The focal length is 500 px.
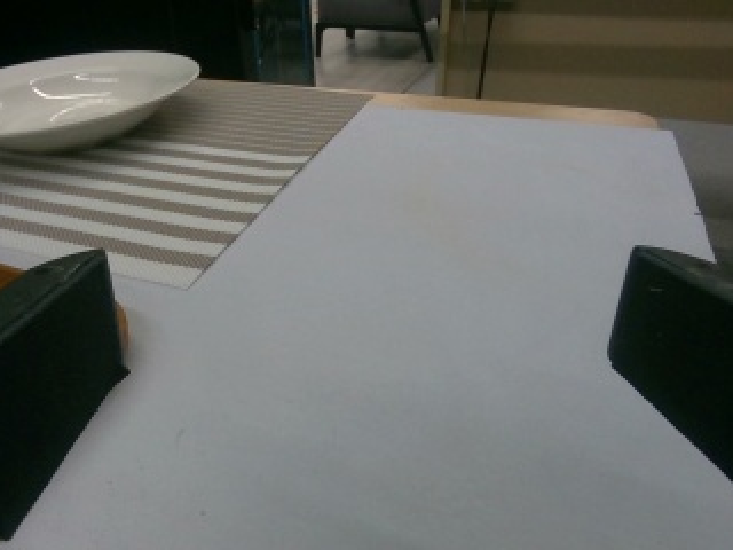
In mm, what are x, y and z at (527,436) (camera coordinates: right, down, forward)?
(51, 52, 163)

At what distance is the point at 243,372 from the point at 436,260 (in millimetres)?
108

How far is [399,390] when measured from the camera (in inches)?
7.04

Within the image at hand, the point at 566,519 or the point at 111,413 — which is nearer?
the point at 566,519

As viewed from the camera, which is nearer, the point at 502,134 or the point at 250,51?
the point at 502,134

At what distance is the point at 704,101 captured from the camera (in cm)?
135.8

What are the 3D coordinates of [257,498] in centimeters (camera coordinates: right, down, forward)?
(-3.2, 6.7, 14.6)

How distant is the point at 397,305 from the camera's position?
0.217m

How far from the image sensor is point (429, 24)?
3.344 metres

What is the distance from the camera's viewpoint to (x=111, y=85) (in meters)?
0.437

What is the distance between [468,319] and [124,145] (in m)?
0.300

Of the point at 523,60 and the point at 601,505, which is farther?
the point at 523,60

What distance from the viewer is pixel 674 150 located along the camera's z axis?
343 mm

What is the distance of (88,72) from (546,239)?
0.430 m

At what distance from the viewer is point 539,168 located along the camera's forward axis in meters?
0.324

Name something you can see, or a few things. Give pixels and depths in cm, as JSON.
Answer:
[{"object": "white deep plate", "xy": [56, 97], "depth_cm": 42.8}, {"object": "striped placemat", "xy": [188, 173], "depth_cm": 32.6}, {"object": "white sheet", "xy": [463, 285], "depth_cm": 22.7}]

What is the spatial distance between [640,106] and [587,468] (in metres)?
1.498

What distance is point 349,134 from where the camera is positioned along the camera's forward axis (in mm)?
377
